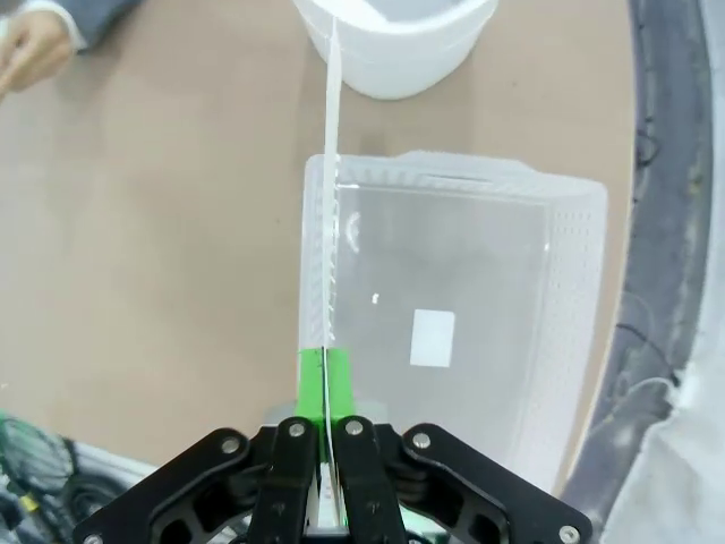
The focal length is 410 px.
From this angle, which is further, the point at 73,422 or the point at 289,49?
the point at 73,422

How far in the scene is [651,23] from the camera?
41.24 inches

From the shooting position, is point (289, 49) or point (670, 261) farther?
point (670, 261)

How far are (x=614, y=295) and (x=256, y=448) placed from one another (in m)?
0.36

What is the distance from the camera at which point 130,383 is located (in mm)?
370

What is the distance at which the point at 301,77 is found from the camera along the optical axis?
1.050 ft

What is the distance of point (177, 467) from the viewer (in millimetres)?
86

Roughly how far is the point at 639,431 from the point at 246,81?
5.563ft

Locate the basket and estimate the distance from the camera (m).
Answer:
[566, 283], 0.301 m

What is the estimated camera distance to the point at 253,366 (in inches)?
14.20

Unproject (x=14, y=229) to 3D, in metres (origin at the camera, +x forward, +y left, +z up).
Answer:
(0.350, 0.404, 0.059)

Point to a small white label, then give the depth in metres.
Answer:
[431,337], 0.348 metres

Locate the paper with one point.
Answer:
(332, 192)

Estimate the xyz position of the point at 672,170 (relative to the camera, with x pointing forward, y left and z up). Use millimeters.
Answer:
(1134, -1103, 392)

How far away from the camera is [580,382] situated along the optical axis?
274 millimetres

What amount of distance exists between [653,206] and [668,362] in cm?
58.6

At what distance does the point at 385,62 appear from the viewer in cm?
23.8

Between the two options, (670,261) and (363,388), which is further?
(670,261)

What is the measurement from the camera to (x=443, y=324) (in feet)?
1.14

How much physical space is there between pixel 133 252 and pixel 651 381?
1630 millimetres
